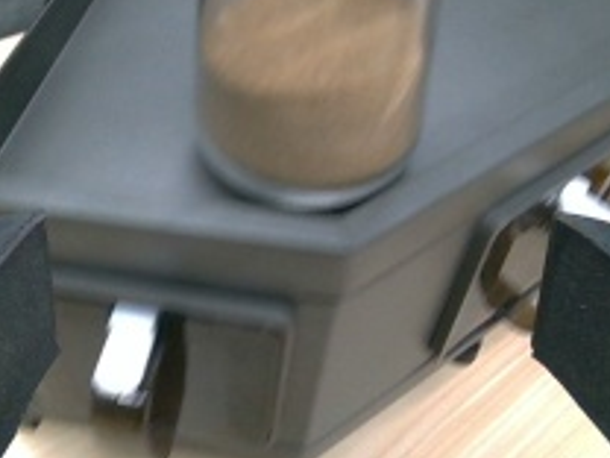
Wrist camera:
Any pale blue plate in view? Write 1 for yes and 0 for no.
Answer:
0
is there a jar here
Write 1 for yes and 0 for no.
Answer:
1
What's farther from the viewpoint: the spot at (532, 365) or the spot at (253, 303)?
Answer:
It would be the spot at (532, 365).
